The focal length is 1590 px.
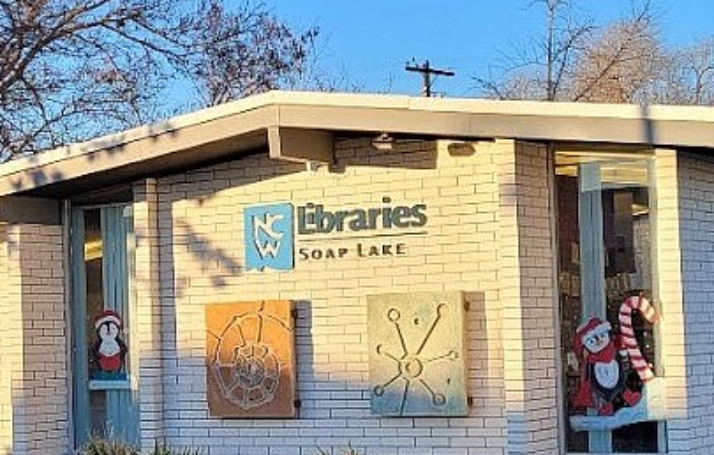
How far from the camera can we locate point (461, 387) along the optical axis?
15691mm

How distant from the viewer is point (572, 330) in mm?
15818

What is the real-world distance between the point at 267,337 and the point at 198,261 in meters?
1.30

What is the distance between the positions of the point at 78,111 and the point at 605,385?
14948 millimetres

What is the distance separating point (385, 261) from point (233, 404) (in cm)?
231

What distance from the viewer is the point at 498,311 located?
1574cm

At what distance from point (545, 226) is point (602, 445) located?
2196mm

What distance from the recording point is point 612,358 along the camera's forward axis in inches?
612

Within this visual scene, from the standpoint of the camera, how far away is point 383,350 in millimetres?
16130

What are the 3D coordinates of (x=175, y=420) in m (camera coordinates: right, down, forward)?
(-2.01, 2.14, 17.52)

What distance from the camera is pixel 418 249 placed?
16.2 m

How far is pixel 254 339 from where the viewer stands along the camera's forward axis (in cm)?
1690

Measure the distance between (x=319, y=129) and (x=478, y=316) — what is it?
243 centimetres

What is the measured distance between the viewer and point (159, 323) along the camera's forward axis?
17.7 m

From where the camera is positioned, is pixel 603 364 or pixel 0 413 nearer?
pixel 603 364

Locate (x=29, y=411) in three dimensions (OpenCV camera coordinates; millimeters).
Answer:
(-3730, 2098, 17883)

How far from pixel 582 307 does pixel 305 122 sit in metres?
3.28

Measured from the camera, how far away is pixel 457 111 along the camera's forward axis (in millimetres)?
15090

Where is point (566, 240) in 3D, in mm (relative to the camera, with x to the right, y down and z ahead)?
(2059, 133, 15872)
